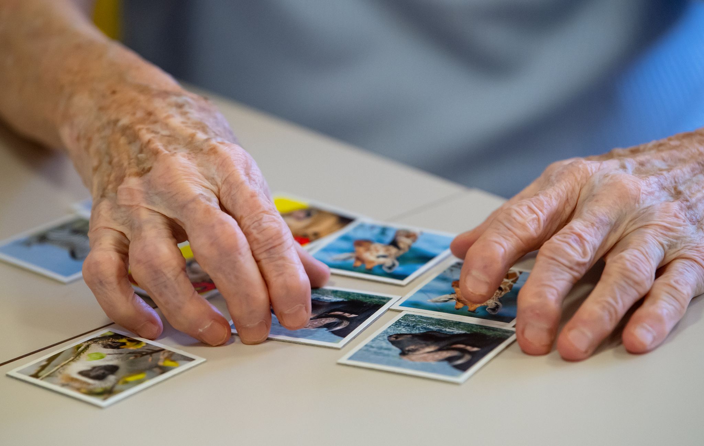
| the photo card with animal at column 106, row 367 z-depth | 0.389m |
